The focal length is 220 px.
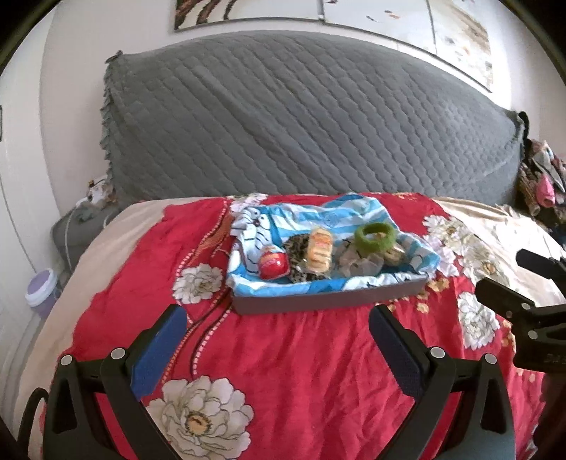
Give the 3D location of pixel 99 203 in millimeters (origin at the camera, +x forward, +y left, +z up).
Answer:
(695, 778, 167)

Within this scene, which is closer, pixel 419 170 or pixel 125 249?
pixel 125 249

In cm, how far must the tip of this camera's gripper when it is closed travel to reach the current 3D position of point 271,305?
16.5

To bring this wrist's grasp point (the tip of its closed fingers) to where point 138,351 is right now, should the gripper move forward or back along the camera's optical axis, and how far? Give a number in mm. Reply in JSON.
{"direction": "back", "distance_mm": 67}

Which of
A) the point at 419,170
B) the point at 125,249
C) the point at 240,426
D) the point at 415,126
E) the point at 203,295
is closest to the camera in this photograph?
the point at 240,426

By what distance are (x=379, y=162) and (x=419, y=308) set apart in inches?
21.21

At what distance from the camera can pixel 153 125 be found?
53.7 centimetres

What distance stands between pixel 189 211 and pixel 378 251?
17.68 inches

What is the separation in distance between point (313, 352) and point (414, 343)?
19.5cm

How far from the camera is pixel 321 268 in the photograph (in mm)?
319

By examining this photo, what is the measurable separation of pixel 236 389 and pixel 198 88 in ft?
2.400

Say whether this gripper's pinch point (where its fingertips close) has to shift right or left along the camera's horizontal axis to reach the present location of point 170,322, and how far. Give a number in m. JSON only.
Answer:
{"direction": "left", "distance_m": 0.052}

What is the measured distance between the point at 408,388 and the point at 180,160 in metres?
0.723

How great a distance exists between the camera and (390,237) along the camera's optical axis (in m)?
0.308

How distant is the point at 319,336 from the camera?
262 millimetres

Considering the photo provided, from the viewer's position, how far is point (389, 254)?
323 millimetres

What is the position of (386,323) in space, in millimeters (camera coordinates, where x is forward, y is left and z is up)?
(90, -51, -38)

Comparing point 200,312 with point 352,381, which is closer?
point 352,381

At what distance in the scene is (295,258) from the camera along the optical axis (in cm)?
35.1

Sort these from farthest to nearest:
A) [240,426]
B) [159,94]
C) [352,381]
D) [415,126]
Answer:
[415,126] → [159,94] → [352,381] → [240,426]

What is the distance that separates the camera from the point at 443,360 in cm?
5.6

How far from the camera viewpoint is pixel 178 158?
59.8 centimetres

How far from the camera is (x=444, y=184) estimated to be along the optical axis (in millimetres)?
679

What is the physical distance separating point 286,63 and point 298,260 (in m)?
0.593

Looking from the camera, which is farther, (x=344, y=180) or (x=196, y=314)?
(x=344, y=180)

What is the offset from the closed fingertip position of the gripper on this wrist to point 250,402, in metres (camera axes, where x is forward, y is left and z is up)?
(0.062, 0.031, -0.141)

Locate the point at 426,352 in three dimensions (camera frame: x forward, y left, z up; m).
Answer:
(0.064, -0.058, -0.043)
